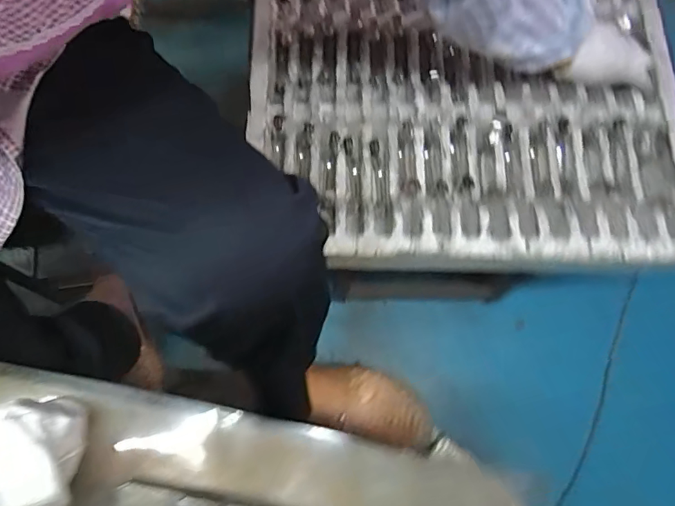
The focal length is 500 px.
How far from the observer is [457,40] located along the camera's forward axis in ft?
1.702

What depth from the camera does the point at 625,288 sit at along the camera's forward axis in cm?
108.5

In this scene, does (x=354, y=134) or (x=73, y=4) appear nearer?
(x=73, y=4)

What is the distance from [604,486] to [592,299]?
481mm

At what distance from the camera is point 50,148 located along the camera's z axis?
36.3 cm

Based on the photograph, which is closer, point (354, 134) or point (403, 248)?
point (403, 248)

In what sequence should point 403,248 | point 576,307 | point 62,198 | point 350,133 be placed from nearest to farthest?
point 62,198
point 403,248
point 350,133
point 576,307

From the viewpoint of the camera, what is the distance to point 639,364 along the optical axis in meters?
1.222

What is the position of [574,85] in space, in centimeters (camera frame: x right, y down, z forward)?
(29.9, -21.4, 63.3)

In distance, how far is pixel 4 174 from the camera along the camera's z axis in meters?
0.386

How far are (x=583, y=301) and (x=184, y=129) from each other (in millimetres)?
1022

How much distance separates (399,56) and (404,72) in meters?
0.039

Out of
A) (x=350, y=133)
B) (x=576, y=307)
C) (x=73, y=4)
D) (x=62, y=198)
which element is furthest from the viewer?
(x=576, y=307)

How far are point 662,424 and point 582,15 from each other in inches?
39.95

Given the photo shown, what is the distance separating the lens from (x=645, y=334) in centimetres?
120.6

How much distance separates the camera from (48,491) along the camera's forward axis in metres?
0.259

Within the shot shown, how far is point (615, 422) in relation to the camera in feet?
4.118

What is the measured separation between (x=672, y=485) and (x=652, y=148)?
2.935 ft

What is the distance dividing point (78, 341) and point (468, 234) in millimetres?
446

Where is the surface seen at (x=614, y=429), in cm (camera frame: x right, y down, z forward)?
(65.0, 41.0, 125.4)

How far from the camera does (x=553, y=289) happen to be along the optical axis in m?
1.149

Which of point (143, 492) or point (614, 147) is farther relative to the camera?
point (614, 147)

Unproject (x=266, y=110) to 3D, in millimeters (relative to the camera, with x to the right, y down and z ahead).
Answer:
(-93, -187, 635)
